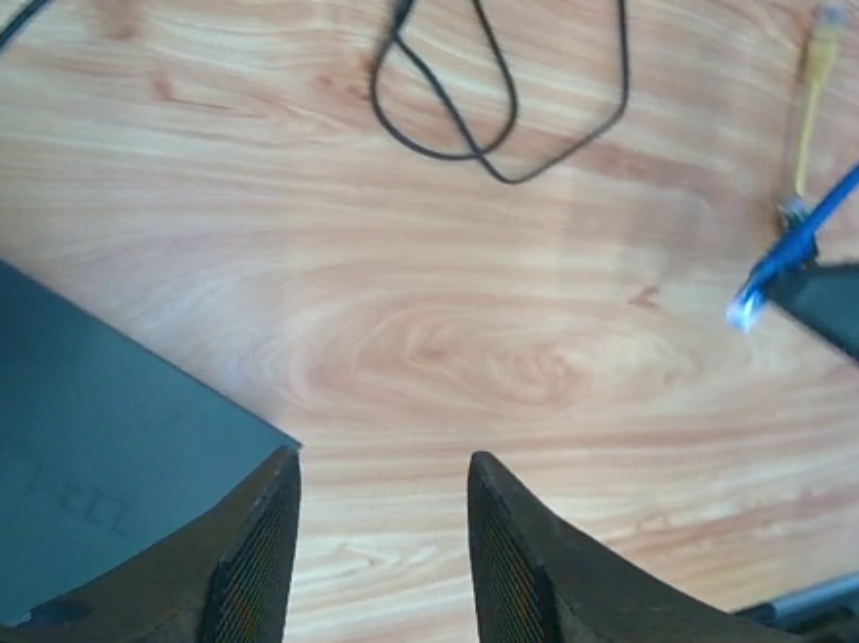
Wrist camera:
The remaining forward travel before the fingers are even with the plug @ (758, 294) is 135 mm.
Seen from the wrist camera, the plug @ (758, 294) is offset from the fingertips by 147 mm right.
